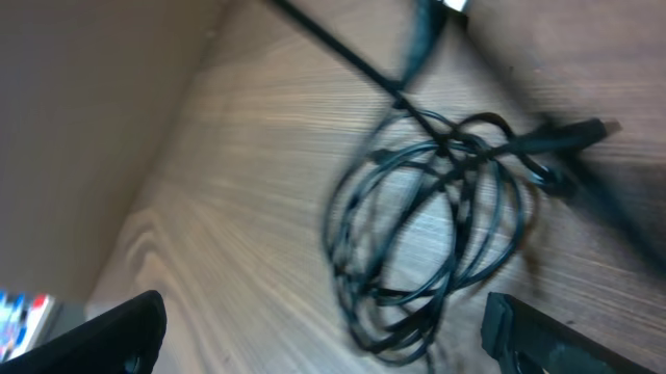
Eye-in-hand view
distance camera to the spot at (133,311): 80 mm
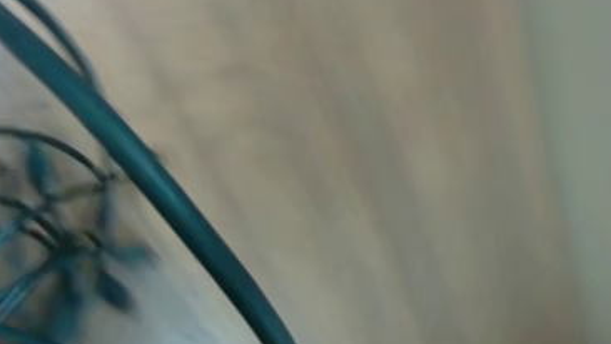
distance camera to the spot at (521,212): 554 mm
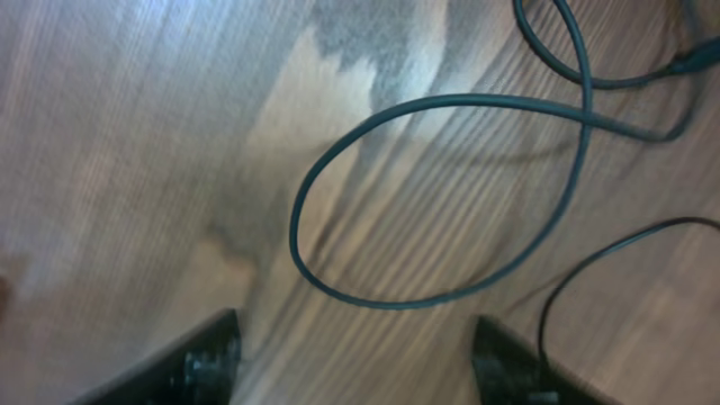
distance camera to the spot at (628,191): 229 mm
